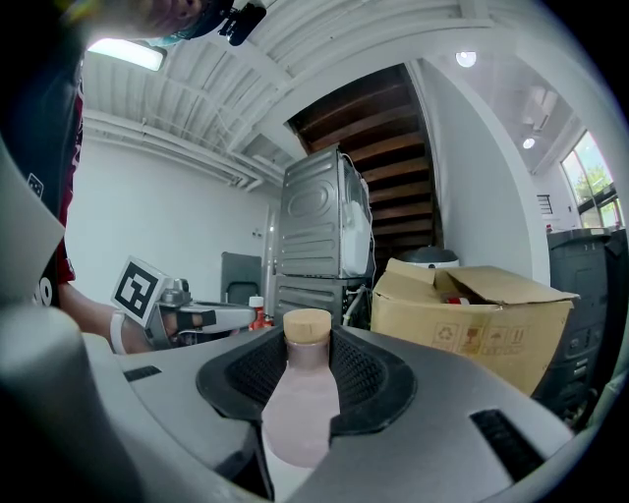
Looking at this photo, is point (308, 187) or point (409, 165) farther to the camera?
point (409, 165)

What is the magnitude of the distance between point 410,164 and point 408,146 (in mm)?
199

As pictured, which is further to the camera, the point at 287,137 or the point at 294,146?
the point at 294,146

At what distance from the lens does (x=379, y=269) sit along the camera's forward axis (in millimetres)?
2190

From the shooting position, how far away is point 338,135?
4.323 feet

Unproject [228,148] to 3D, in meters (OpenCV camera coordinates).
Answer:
(-1.018, -1.214, 1.412)

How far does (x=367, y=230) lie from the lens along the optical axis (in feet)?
3.065

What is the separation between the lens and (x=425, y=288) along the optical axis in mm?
556

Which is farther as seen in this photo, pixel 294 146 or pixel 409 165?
pixel 294 146

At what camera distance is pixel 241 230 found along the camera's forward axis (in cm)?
219.4

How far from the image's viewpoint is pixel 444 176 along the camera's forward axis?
121.0cm

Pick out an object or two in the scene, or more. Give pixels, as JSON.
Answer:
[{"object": "pale pink bottle", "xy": [299, 413]}]

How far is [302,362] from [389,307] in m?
0.317

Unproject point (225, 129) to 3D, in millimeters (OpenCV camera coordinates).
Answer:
(-1102, -1515, 1370)

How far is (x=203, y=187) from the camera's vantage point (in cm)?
176.0

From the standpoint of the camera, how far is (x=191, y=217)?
5.319 ft

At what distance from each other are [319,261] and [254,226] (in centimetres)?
195.1

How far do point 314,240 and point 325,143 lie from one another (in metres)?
1.251
